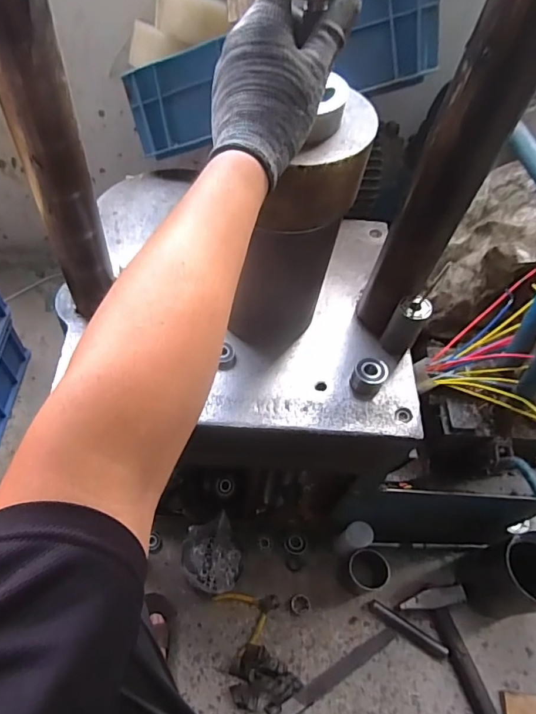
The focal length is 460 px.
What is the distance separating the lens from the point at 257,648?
0.755 m

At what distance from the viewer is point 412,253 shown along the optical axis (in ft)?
1.850

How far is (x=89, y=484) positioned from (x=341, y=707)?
0.790 metres

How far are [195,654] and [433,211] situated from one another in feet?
2.551

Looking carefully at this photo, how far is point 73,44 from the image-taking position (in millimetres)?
907

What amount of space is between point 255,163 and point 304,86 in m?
0.065

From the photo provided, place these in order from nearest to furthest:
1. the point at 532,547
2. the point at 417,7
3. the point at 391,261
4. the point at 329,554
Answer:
the point at 391,261 < the point at 417,7 < the point at 532,547 < the point at 329,554

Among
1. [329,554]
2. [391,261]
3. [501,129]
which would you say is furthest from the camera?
[329,554]

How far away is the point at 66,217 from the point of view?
503 millimetres

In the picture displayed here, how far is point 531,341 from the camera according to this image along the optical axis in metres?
0.657

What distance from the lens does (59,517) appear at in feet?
0.641

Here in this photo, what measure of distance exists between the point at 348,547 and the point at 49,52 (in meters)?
0.806

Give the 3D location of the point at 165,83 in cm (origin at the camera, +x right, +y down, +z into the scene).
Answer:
(-16.0, -39.6, 71.5)

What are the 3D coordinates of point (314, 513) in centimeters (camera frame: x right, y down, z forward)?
(7.8, 29.0, 82.0)

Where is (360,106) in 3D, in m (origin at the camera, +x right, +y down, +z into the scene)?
(0.079, -0.228, 0.480)

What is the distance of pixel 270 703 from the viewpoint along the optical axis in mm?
713

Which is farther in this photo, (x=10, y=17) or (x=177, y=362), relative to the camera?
(x=10, y=17)

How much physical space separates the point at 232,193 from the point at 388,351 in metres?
0.362

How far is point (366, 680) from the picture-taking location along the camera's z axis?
0.773 metres

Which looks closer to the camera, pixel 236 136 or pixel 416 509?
pixel 236 136

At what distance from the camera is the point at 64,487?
0.661 feet

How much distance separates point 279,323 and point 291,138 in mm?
236

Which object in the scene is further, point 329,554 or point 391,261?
point 329,554
